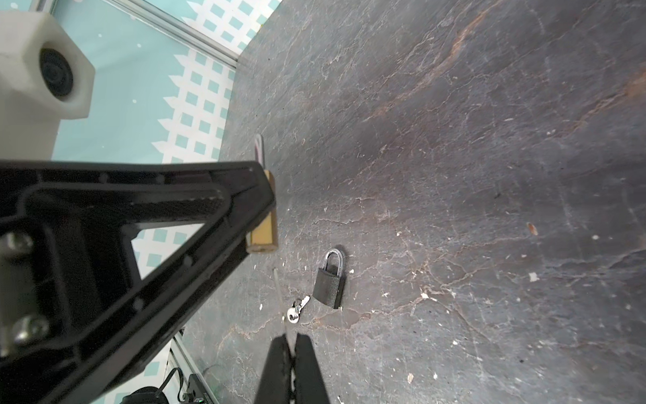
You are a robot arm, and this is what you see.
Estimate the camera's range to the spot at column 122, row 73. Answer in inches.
About 24.1 in from the camera.
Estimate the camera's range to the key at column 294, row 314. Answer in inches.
12.0 in, roughly.
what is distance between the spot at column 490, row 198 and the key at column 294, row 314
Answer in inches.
Approximately 8.7 in.
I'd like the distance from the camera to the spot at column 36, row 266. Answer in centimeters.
Looks like 6.5 cm.
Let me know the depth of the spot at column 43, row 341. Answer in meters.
The spot at column 43, row 341 sits about 0.056 m away.
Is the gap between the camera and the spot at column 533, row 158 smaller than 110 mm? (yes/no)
No
